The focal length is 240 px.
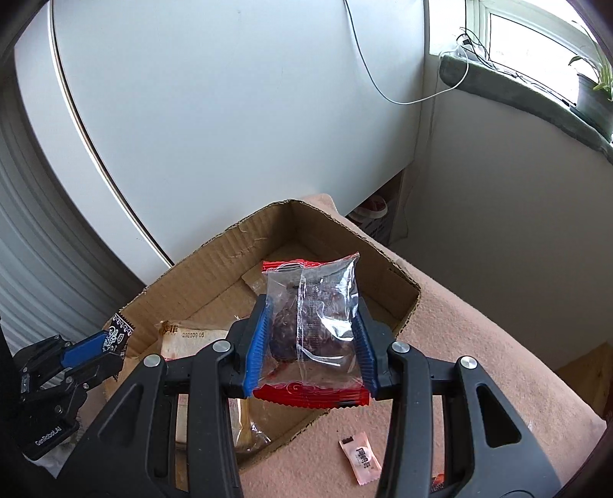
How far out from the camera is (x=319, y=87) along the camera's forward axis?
26.3 cm

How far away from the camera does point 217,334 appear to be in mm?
168

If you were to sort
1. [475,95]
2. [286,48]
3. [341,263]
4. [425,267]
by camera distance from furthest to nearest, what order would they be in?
[425,267]
[475,95]
[286,48]
[341,263]

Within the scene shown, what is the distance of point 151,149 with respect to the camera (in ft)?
0.56

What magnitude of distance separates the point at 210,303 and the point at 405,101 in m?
0.53

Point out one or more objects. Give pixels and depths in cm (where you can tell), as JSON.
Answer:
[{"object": "white cabinet", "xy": [229, 95], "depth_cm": 19.6}, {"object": "pink sachet", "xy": [362, 460]}]

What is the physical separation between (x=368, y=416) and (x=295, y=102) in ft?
1.11

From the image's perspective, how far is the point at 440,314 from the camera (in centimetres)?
20.0

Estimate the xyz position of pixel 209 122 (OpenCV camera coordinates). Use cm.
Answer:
(-9.7, -11.8, 19.8)

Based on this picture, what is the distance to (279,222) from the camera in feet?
0.83

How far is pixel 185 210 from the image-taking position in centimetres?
23.2

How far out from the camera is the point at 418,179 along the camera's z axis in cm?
62.6

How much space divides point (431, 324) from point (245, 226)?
8.14 inches

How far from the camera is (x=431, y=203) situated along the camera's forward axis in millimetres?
636

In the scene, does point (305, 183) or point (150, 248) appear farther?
point (305, 183)

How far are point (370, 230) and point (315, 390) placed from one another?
0.66m

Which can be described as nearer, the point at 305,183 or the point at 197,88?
the point at 197,88

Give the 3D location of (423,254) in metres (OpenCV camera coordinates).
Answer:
(0.412, 0.046, 0.775)
